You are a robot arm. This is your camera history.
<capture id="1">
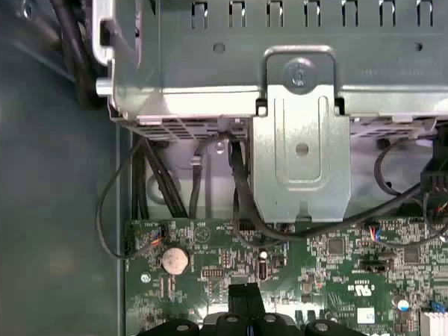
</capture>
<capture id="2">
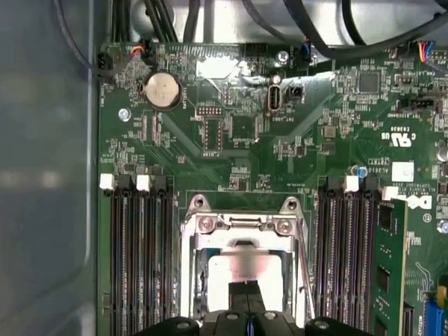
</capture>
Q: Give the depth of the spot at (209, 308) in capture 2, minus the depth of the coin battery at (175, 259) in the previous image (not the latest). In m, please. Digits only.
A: -0.050
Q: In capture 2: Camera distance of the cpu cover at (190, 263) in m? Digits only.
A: 0.179
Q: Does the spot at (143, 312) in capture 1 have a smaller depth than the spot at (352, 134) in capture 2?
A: no
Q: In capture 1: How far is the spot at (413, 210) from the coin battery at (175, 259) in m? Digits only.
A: 0.187
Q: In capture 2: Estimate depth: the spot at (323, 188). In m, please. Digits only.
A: 0.171
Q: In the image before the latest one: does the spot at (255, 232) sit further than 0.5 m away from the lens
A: no
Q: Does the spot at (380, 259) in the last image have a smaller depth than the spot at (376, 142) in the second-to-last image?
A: yes
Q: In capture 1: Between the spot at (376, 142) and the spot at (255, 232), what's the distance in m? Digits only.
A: 0.119
